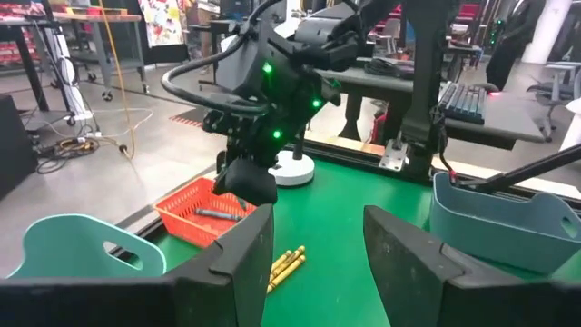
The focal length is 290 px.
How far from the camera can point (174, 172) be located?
230.4cm

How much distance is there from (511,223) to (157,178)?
7.224 ft

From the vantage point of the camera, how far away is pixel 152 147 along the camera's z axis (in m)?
2.664

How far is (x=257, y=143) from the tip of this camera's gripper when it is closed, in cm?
25.8

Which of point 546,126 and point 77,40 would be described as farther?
point 77,40

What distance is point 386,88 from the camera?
0.955 metres

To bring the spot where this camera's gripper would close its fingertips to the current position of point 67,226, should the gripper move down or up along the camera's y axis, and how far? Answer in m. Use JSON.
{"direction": "down", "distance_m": 0.048}

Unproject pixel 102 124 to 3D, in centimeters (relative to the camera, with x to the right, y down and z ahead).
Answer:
(-200.8, -43.4, 306.5)

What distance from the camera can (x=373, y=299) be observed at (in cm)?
38.7

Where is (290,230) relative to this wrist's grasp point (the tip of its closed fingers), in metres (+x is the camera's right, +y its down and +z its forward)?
(-0.015, 0.090, 0.391)

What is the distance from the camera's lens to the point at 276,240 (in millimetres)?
477

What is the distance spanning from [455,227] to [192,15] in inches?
218.96

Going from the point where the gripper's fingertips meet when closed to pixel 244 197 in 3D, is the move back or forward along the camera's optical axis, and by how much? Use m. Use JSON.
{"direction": "forward", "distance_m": 0.212}

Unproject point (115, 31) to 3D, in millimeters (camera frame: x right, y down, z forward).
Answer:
(-2344, -1781, 3844)

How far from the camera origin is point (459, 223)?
441 millimetres

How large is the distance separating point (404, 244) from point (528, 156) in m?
3.429

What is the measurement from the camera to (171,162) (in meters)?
2.438

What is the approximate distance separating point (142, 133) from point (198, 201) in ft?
9.148

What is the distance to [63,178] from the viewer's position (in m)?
2.153

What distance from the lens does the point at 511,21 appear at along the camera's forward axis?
3519 millimetres

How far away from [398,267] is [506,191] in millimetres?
682

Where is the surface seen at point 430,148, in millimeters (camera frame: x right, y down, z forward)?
(294, -38, 625)

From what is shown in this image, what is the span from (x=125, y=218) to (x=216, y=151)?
1037mm

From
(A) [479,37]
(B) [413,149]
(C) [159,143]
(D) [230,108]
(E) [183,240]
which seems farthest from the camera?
(A) [479,37]

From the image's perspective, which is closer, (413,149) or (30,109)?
(413,149)

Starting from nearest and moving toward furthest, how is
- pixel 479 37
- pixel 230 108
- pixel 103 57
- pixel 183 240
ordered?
pixel 230 108 < pixel 183 240 < pixel 103 57 < pixel 479 37

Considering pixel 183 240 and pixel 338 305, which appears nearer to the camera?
pixel 338 305
